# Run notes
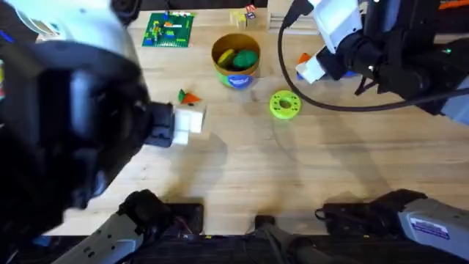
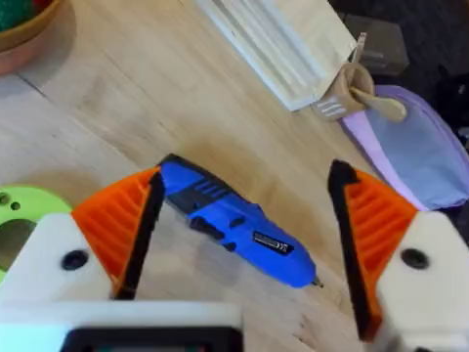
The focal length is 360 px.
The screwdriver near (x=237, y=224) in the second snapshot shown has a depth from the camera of 33.0cm.
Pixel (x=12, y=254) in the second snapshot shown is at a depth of 26.8cm.
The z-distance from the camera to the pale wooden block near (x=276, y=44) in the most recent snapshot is 41.2cm.
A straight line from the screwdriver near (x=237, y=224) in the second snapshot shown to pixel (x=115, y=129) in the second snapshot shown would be 14.4cm long.
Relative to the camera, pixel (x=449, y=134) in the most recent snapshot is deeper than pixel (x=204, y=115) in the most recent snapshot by 7.2cm.
